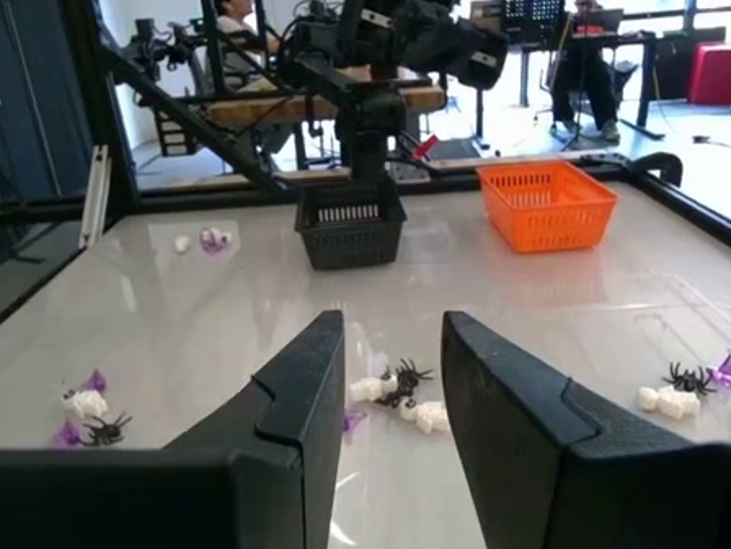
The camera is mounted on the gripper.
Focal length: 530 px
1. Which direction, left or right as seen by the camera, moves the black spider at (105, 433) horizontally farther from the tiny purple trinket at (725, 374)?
Left
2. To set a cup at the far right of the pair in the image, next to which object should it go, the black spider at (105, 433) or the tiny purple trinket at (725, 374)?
The tiny purple trinket
